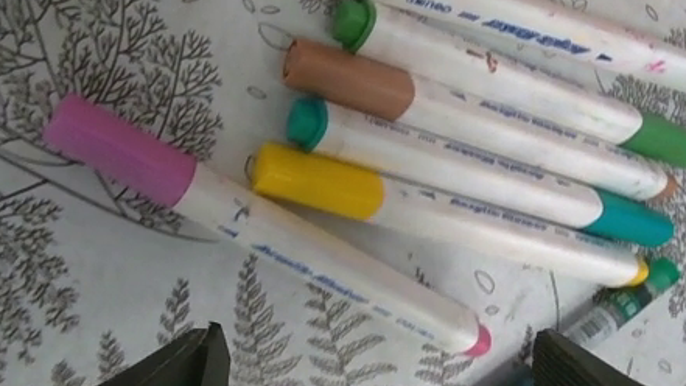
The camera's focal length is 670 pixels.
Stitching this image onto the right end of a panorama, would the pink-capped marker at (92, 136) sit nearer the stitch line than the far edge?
yes
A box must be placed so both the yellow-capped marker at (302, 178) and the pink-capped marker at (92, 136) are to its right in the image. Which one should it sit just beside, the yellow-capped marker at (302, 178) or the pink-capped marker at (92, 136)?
the pink-capped marker
